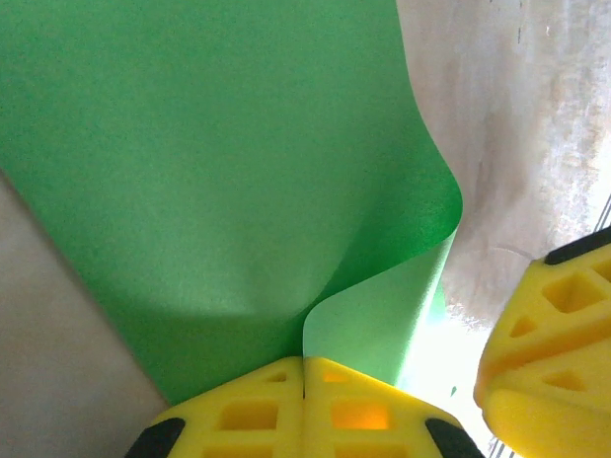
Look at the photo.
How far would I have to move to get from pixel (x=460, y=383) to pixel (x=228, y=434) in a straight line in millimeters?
151 mm
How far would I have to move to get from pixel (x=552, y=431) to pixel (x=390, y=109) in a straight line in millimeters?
84 mm
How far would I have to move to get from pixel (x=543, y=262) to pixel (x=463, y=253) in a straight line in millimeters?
56 mm
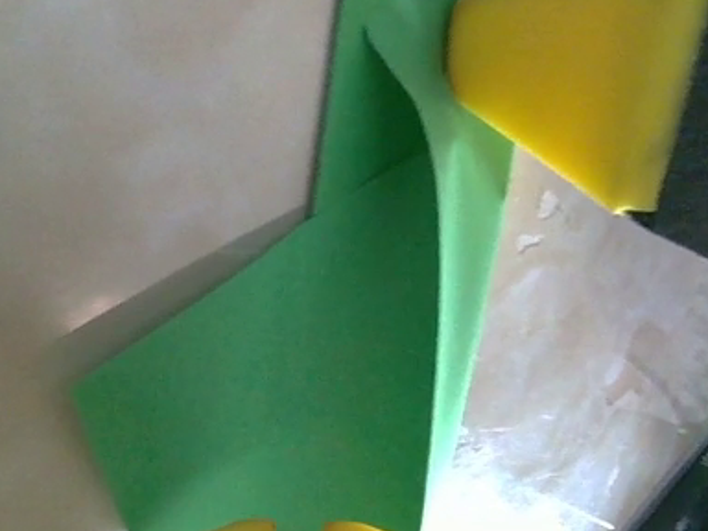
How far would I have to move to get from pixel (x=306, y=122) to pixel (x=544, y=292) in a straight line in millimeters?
94 mm
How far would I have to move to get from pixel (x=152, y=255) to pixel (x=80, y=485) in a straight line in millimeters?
32 mm
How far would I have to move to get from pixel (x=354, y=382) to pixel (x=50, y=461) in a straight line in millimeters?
55 mm
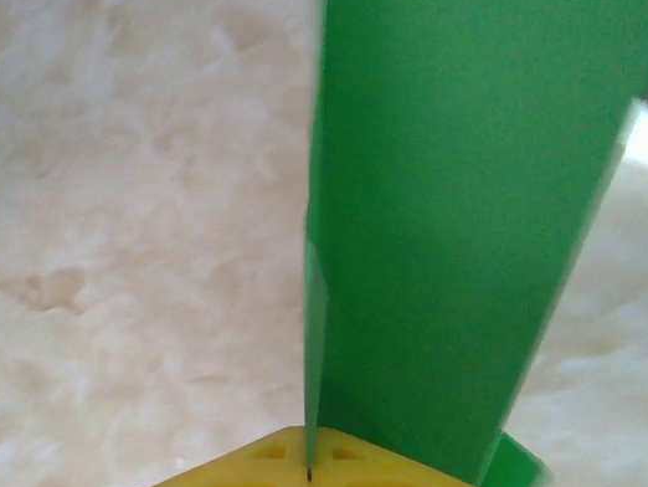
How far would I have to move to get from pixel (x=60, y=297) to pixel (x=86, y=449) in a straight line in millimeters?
88 mm
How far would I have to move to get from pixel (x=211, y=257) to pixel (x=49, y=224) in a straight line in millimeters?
111 mm
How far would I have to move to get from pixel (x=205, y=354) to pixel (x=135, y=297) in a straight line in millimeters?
54 mm
